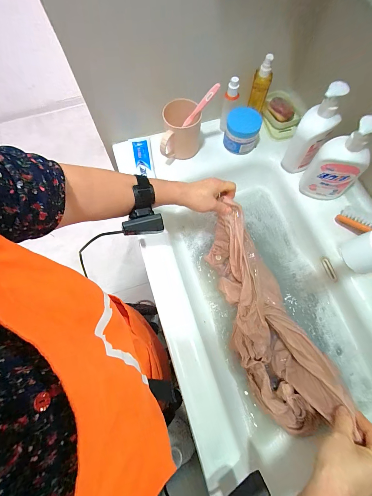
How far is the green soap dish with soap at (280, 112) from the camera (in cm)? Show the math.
Endpoints: (281, 90), (281, 140)
True size: about 12.5 cm
Apparent size = 140 - 90 = 50 px
Focal length: about 250 px
Depth = focal length * true size / apparent size = 250 * 12.5 / 50 = 62.5 cm
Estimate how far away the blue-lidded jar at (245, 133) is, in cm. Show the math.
Endpoints: (242, 106), (242, 155)
True size: about 11.6 cm
Apparent size = 155 - 106 = 49 px
Depth = focal length * true size / apparent size = 250 * 11.6 / 49 = 59.2 cm
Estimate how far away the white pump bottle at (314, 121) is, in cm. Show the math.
Endpoints: (347, 83), (283, 169)
True size: about 22.2 cm
Apparent size = sqrt((347 - 283)^2 + (169 - 83)^2) = 107 px
Depth = focal length * true size / apparent size = 250 * 22.2 / 107 = 51.9 cm
